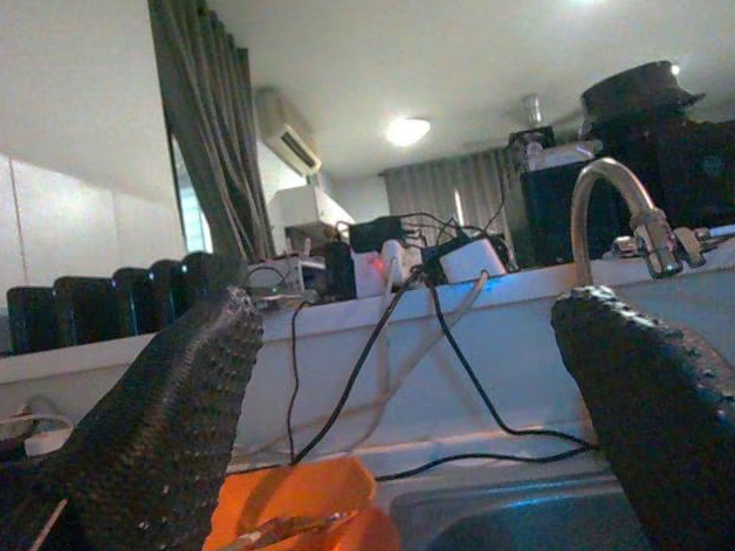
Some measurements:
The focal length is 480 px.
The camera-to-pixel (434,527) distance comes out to 47 centimeters.
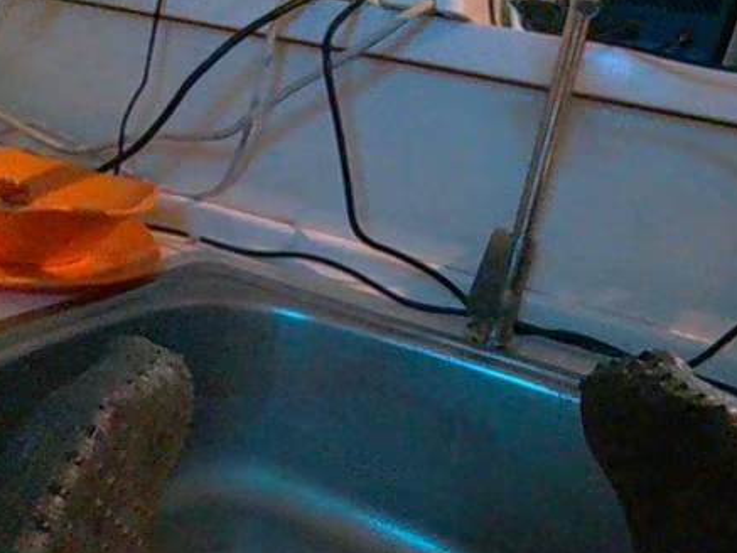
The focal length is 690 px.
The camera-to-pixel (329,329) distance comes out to 53 centimeters.
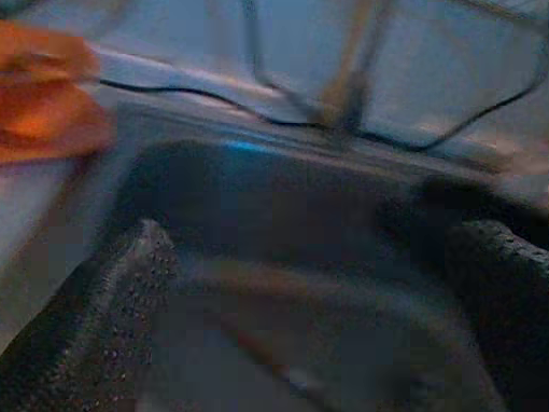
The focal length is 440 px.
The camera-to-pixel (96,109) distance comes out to 38 centimeters.
